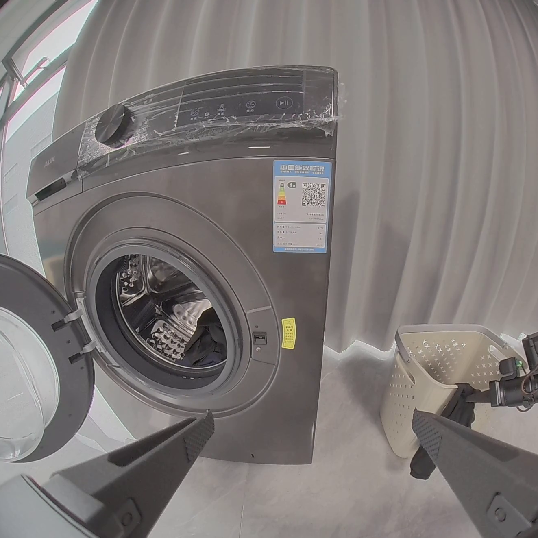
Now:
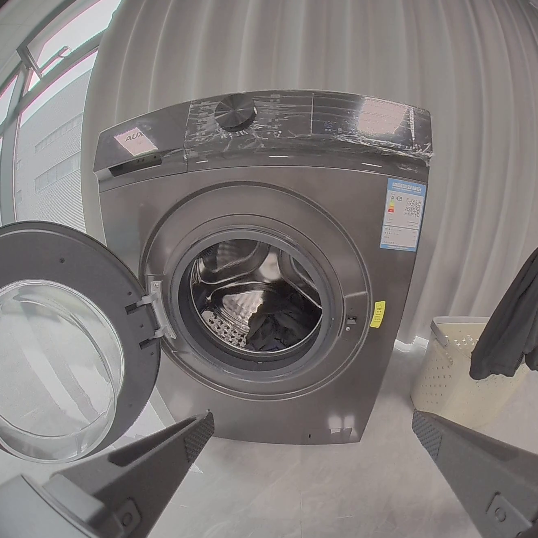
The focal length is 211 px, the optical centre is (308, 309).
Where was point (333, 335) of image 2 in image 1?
[244, 355]
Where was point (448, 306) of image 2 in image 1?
[428, 309]
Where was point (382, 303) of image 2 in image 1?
[291, 321]
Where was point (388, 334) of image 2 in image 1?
[307, 353]
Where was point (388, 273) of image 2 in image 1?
[290, 283]
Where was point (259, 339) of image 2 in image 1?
[195, 353]
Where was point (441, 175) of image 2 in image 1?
[412, 164]
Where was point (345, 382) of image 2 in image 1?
[271, 406]
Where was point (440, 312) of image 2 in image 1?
[417, 317]
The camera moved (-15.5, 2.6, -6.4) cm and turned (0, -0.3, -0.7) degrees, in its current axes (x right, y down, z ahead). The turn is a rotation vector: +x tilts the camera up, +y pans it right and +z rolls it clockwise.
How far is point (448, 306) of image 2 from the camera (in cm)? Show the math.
Match in image 1: (428, 309)
Lens distortion: too large to triangulate
Estimated depth ≈ 96.9 cm
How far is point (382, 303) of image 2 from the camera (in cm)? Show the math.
Match in image 1: (291, 321)
Lens distortion: small
With the camera's turn undone = (291, 321) rotated by (0, 0.3, 0.7) degrees = (292, 321)
Shift in x = 292 - 382 = -90 px
Pixels from centre = 292 - 308 = -16 px
Depth = (focal length · move right - pixels from centre · move ahead) / shift = (211 · (-15.5) - (-16) · (-6.4)) / (-90) = (-3270.5 - 102.4) / (-90) = -3372.9 / (-90) = 37.5 cm
